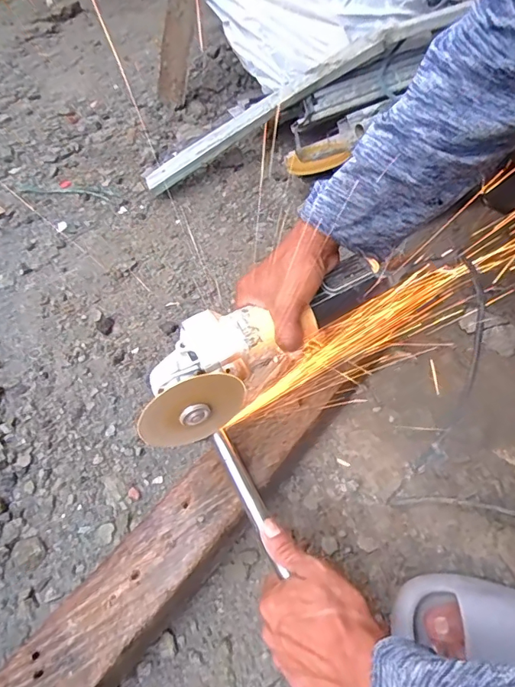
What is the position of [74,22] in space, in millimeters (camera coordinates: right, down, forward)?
(-596, -1044, 1498)

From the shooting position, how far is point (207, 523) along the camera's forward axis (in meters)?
0.449

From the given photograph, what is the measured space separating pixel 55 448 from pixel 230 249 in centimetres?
42.1

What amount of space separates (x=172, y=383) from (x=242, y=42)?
28.95 inches

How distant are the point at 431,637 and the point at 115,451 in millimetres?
394

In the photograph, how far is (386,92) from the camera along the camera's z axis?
87.8 cm

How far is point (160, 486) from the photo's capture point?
0.550 meters

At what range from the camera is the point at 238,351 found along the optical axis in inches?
17.13

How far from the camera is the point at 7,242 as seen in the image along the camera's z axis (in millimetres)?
855

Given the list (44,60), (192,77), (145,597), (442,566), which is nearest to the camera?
(145,597)

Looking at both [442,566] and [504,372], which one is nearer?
[442,566]

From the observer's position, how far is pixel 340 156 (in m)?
0.728

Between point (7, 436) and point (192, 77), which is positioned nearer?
point (7, 436)

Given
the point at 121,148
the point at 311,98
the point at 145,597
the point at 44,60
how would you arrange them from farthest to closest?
the point at 44,60 > the point at 121,148 > the point at 311,98 > the point at 145,597

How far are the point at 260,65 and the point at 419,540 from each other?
0.837m

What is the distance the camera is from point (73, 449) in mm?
584

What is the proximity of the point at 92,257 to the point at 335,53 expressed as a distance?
579 millimetres

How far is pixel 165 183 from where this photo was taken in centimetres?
87.1

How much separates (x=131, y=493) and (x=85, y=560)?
8.2 centimetres

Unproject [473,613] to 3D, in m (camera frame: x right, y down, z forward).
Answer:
(0.184, 0.229, 0.392)

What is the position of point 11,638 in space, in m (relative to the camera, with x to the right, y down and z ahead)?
(-0.247, 0.295, 0.461)

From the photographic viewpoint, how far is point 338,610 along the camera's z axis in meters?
0.356

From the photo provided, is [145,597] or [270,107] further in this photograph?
[270,107]
